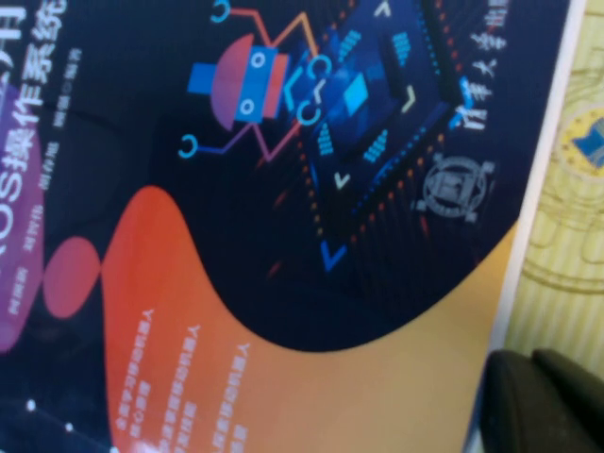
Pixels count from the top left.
1. From the viewpoint of this shot, is the surface at (578, 276) under 4 inches away?
No
2. From this vantage point, how far off is the surface at (544, 394)? In inches, please. Reply in plain English.
Measured from the camera, the surface at (544, 394) is 3.7 inches away.
3. which one closer to camera, the surface at (498, 368) or the surface at (596, 328)? Reply in plain English.
Between the surface at (498, 368) and the surface at (596, 328), the one that comes first in depth is the surface at (498, 368).
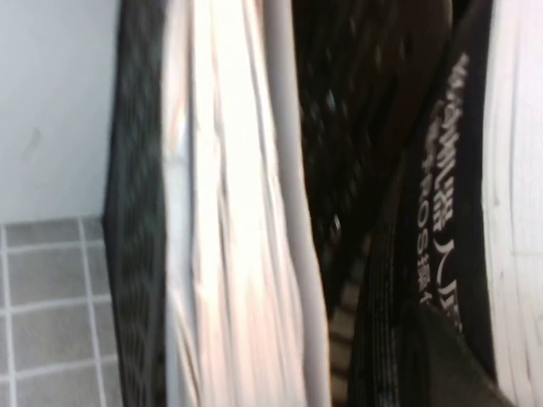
4. From the viewpoint of this shot, is the surface at (55, 393) under 30 inches away?
Yes
5. From this vantage point, how far off is the surface at (96, 357)? In inches, please. Reply in plain English.
Measured from the camera, the surface at (96, 357) is 14.1 inches away.
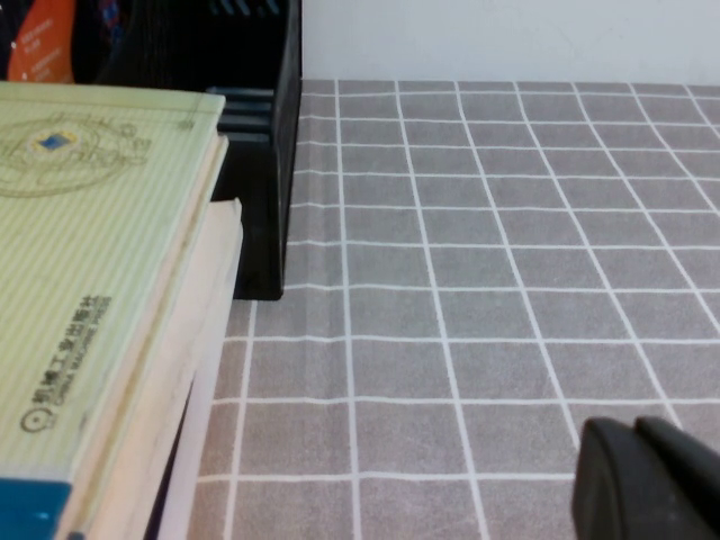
6. From the viewpoint of this shot, is the surface at (215, 113) under 4 inches away?
No
7. From this vantage point, how far off is the surface at (550, 443)? In inches, please. Reply in plain English.
Measured from the camera, the surface at (550, 443) is 11.7 inches away.
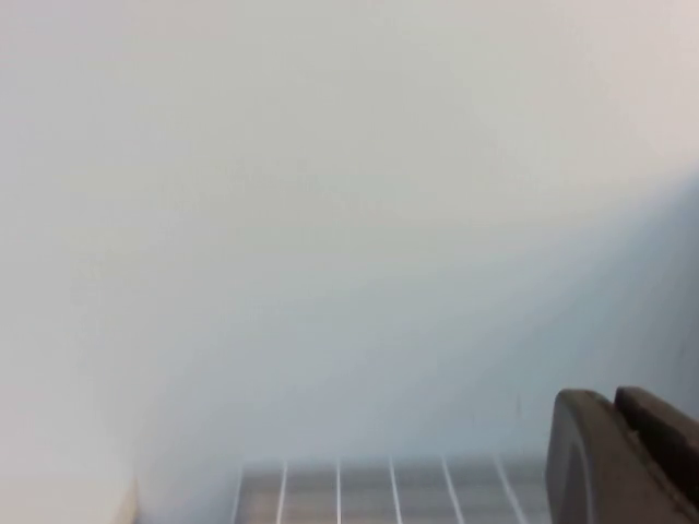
8. From the viewpoint of this shot, is the surface at (429, 236) under 37 inches away?
Yes
9. From this vantage point, how far off is the surface at (342, 90)? In inches, please. Reply in plain English.
Measured from the camera, the surface at (342, 90) is 22.0 inches away.
